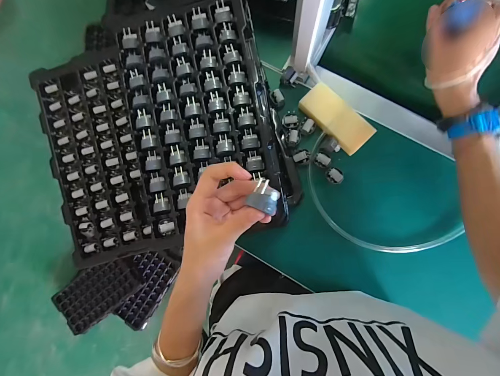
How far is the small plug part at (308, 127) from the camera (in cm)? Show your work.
Edges: (307, 117), (307, 135)
Real size ≈ 2.8 cm
Size in pixels = 135 - 117 = 18 px
Focal length ≈ 260 px
Distance from the camera = focal length · real size / size in pixels = 260 · 2.8 / 18 = 40.4 cm
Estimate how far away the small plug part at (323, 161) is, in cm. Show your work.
Edges: (315, 156), (330, 164)
Real size ≈ 2.8 cm
Size in pixels = √((330 - 315)² + (164 - 156)²) = 17 px
Distance from the camera = focal length · real size / size in pixels = 260 · 2.8 / 17 = 42.8 cm
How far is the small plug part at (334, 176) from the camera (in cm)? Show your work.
Edges: (326, 175), (343, 175)
Real size ≈ 2.8 cm
Size in pixels = 343 - 326 = 17 px
Distance from the camera = focal length · real size / size in pixels = 260 · 2.8 / 17 = 42.8 cm
